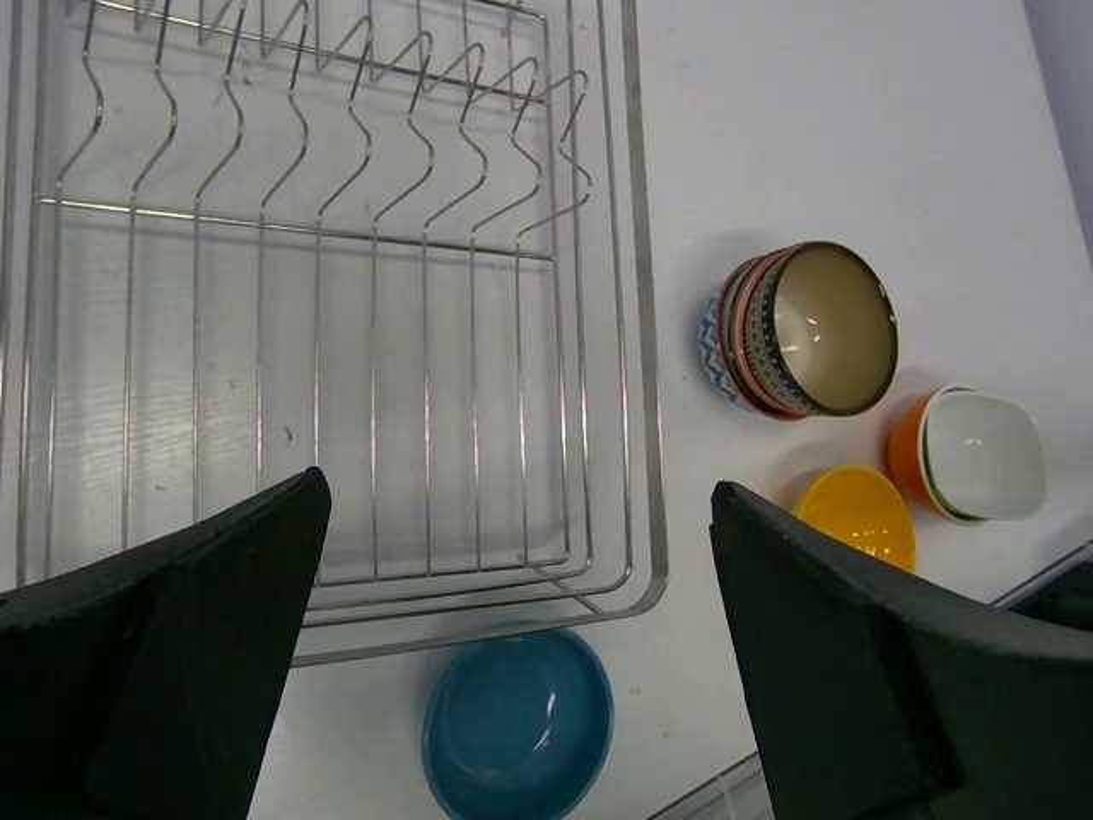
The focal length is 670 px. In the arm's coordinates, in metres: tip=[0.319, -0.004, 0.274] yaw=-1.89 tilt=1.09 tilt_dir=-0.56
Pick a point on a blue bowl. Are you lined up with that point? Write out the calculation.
Blue bowl: pixel (521, 709)
Going straight down, the gripper lands at: (347, 508)
Offset right in the image ≈ 0.112 m
Offset up in the image ≈ -0.122 m
Image right, in the arm's axes = (cos(yaw), sin(yaw)) = (cos(-1.89), sin(-1.89)) = (-0.314, -0.949)
Image up, in the arm's axes = (-sin(yaw), cos(yaw)) = (0.949, -0.314)
Move = offset right * image right + offset up * image up = 0.112 * (-0.314, -0.949) + (-0.122) * (0.949, -0.314) = (-0.151, -0.068) m
Goal = tip + move = (0.319, -0.004) + (-0.151, -0.068) = (0.168, -0.072) m
Length of the move = sqrt((-0.151)^2 + (-0.068)^2) = 0.166 m
Lined up (within 0.02 m)? 0.166 >= 0.02, so no
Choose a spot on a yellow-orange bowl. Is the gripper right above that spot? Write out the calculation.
Yellow-orange bowl: pixel (851, 503)
Going straight down, the gripper lands at: (347, 508)
Offset right in the image ≈ 0.375 m
Offset up in the image ≈ 0.011 m
Image right, in the arm's axes = (cos(yaw), sin(yaw)) = (cos(-1.89), sin(-1.89)) = (-0.314, -0.949)
Image up, in the arm's axes = (-sin(yaw), cos(yaw)) = (0.949, -0.314)
Move = offset right * image right + offset up * image up = 0.375 * (-0.314, -0.949) + 0.011 * (0.949, -0.314) = (-0.107, -0.359) m
Goal = tip + move = (0.319, -0.004) + (-0.107, -0.359) = (0.212, -0.363) m
Length of the move = sqrt((-0.107)^2 + (-0.359)^2) = 0.375 m
Lined up (within 0.02 m)? 0.375 >= 0.02, so no
